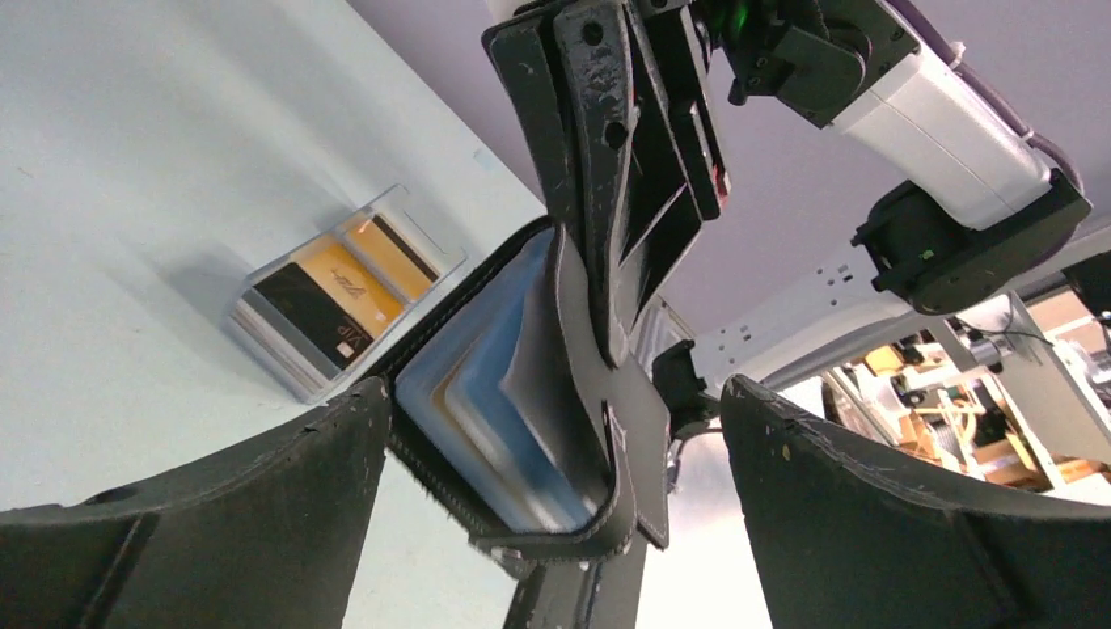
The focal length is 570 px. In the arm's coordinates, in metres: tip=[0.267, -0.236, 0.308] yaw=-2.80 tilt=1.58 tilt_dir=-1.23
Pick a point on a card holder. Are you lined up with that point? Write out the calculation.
Card holder: at (591, 409)
Going straight down, the gripper lands at: (545, 392)
Gap right in the image ≈ 0.019 m
Gap up in the image ≈ 0.004 m
Image right, in the arm's axes = (cos(yaw), sin(yaw)) = (cos(-2.80), sin(-2.80)) = (-0.942, -0.335)
Image up, in the arm's axes = (-sin(yaw), cos(yaw)) = (0.335, -0.942)
Move = gap right × image right + gap up × image up = 0.019 × (-0.942, -0.335) + 0.004 × (0.335, -0.942) = (-0.017, -0.010) m
Goal = tip + move = (0.267, -0.236) + (-0.017, -0.010) = (0.250, -0.246) m
Distance to move = √((-0.017)² + (-0.010)²) = 0.01972 m
Lined up (within 0.02 m)? 0.01972 < 0.02, so yes
